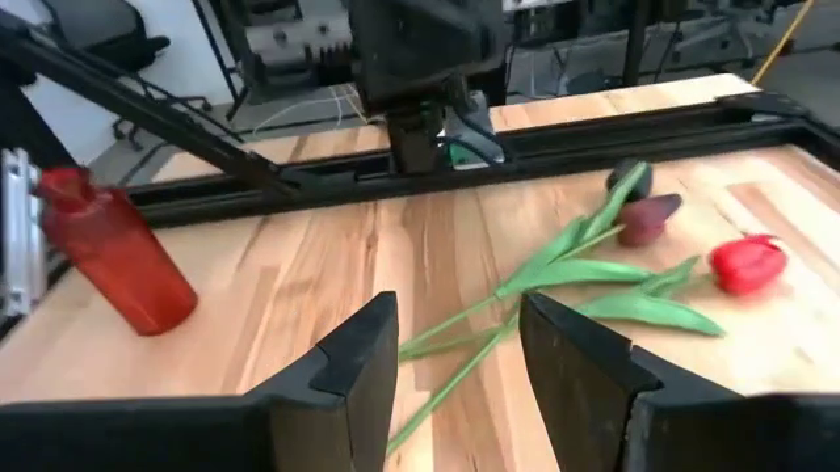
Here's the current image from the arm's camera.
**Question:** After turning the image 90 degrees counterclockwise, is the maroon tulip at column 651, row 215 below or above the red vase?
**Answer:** above

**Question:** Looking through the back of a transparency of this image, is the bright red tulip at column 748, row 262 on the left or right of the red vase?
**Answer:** left

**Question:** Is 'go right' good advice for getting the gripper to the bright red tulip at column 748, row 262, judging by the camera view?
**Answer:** yes

